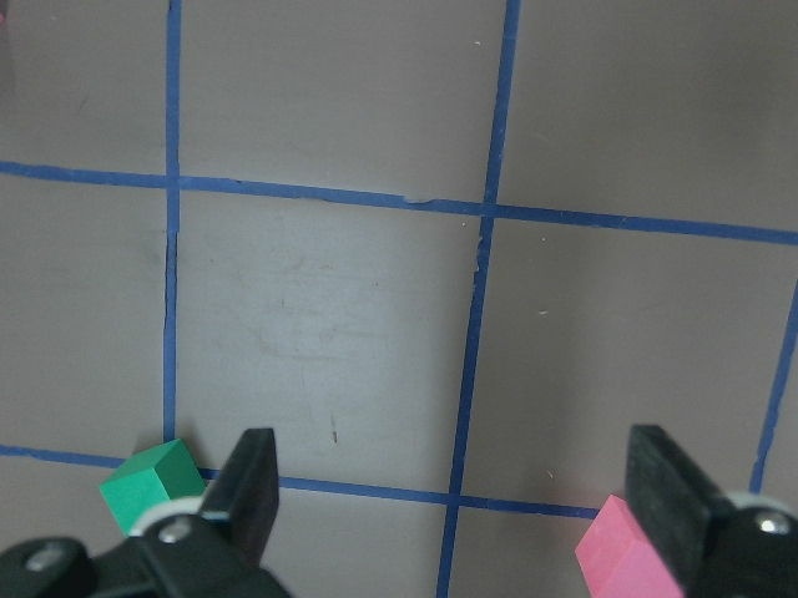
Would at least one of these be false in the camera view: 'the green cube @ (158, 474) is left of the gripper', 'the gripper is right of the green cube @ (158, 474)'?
no
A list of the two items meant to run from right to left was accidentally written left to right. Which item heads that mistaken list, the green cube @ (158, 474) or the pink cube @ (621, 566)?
the green cube
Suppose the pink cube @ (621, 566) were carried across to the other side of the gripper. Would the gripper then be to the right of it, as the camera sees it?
yes
